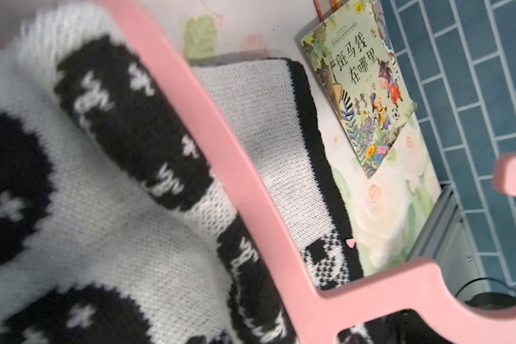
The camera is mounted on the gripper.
In the end effector's own frame, reaching the picture book @ (352, 58) takes a move of 10.2 cm right, 2.9 cm up and 35.3 cm forward.
